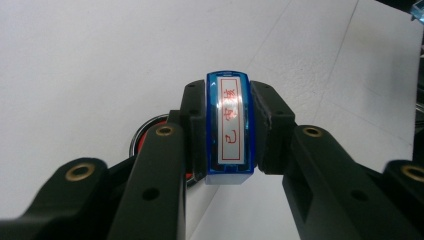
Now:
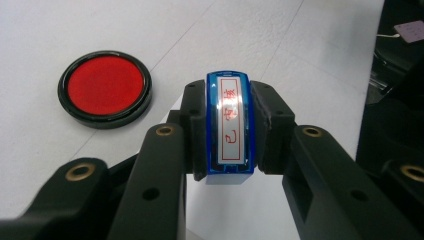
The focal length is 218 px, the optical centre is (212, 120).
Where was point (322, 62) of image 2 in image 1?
[366, 112]
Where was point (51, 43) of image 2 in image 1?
[115, 104]
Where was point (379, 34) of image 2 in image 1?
hidden
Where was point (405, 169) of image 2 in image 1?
on the gripper
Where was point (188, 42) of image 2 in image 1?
hidden
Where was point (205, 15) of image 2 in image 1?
[250, 67]
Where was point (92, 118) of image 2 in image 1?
hidden
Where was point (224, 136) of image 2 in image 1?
moved
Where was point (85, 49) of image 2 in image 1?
[145, 109]
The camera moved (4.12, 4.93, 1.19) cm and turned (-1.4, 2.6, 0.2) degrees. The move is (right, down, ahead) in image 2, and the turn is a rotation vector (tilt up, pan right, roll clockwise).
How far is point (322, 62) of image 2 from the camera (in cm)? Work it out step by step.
Same point in image 1: (366, 112)
Lens distortion: small
Corrected for the turn = (366, 112) rotated by (1.4, -2.6, -0.2) degrees = (352, 106)
Parallax in y = 106 - 62 = 44 px
Pixels from centre = 106 - 120 = -14 px
Depth = (focal length * move down - pixels from centre * move ahead) / parallax = (218 * 4.93 - (-14) * 1.19) / 44 = (1074.74 - (-16.66)) / 44 = 1091.4 / 44 = 24.8 cm
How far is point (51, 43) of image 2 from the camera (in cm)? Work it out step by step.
Same point in image 1: (115, 104)
Lens distortion: small
Corrected for the turn = (115, 104) rotated by (1.4, -2.6, -0.2) degrees = (103, 99)
Parallax in y = 99 - 43 = 56 px
Pixels from centre = 99 - 120 = -21 px
Depth = (focal length * move down - pixels from centre * move ahead) / parallax = (218 * 4.93 - (-21) * 1.19) / 56 = (1074.74 - (-24.99)) / 56 = 1099.73 / 56 = 19.6 cm
